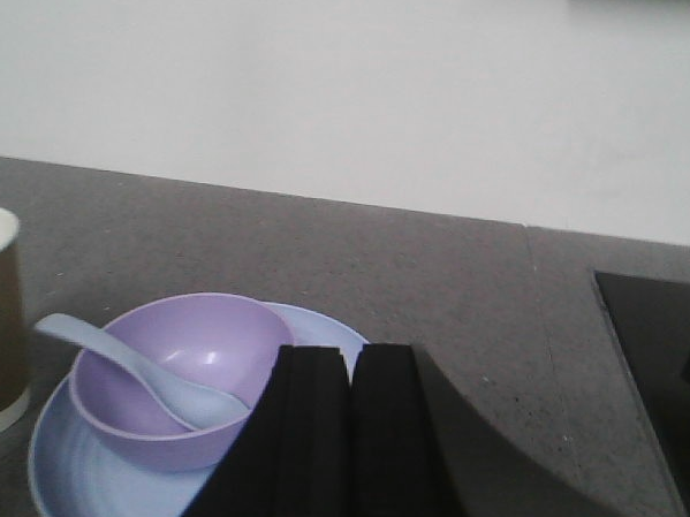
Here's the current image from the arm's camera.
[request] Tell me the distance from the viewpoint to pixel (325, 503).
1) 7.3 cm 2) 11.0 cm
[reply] 1
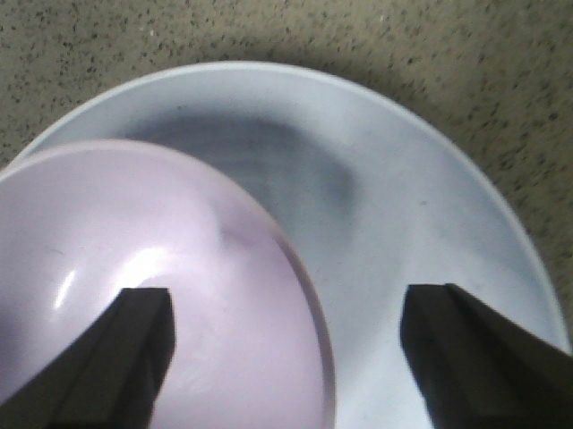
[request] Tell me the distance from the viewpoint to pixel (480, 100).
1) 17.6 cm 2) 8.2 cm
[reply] 1
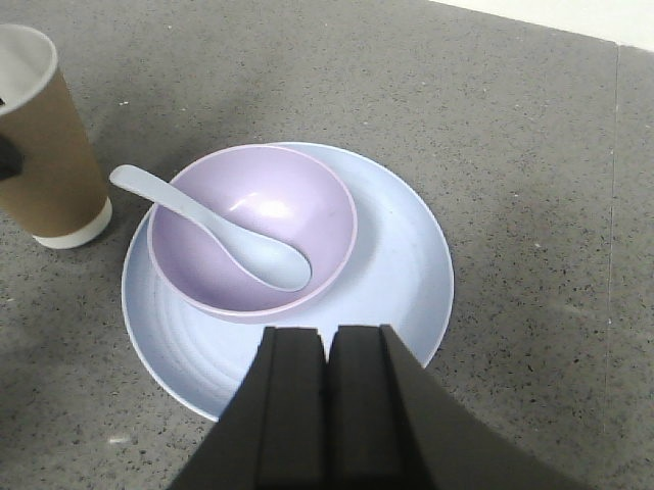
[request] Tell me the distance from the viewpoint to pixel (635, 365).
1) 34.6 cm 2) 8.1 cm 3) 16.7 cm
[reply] 1
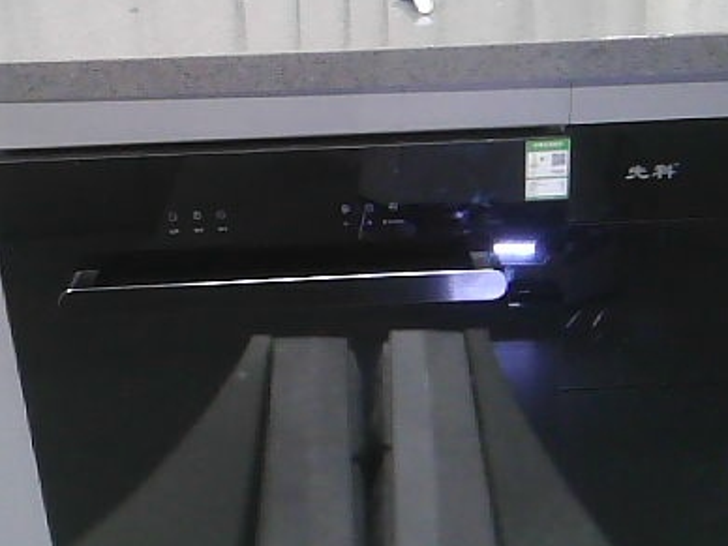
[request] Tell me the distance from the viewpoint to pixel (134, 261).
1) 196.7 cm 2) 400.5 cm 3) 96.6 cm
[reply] 3
